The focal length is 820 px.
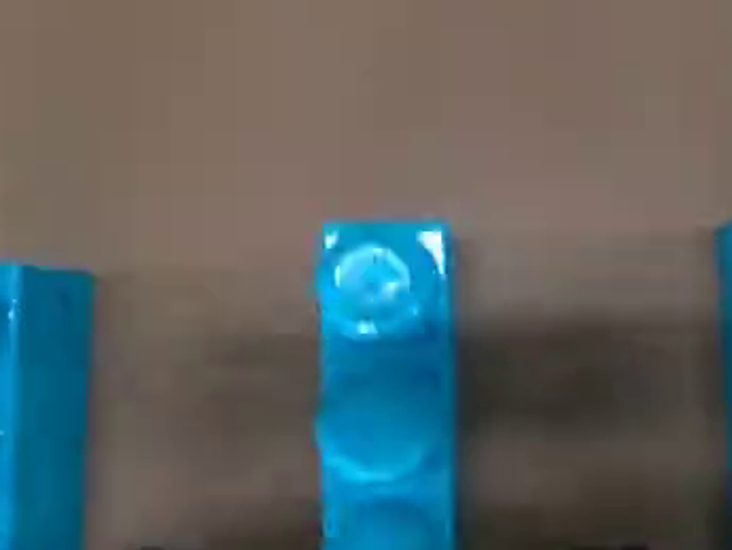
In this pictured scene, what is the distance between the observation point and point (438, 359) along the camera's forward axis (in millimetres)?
191

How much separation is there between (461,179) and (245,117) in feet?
0.214

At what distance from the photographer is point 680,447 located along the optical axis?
8.66 inches

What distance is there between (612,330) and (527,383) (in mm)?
28

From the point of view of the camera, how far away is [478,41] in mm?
234

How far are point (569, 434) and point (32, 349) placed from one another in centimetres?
14.4

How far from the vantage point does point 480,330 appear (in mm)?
230

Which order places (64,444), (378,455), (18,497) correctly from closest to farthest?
(378,455)
(18,497)
(64,444)

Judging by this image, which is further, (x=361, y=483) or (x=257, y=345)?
(x=257, y=345)

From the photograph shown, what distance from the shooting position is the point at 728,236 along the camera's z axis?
21.0cm

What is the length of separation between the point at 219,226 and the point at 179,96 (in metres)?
0.040

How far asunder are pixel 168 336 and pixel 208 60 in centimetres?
8.1

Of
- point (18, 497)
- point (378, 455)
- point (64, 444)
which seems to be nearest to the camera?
point (378, 455)

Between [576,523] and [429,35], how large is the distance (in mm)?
144

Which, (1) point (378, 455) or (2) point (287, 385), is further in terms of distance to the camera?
(2) point (287, 385)

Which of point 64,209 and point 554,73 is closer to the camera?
point 554,73

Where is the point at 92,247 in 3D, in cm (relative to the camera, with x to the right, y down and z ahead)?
(-7.9, -0.8, 24.9)

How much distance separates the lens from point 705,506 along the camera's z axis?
21.8cm

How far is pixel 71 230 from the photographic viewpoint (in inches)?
9.86

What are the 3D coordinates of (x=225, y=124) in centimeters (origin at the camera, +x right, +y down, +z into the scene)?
(-4.0, -4.3, 24.4)

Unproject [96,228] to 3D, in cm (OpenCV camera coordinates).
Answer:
(-7.8, -1.3, 24.9)

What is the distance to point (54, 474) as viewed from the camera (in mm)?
230

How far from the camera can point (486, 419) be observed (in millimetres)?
229
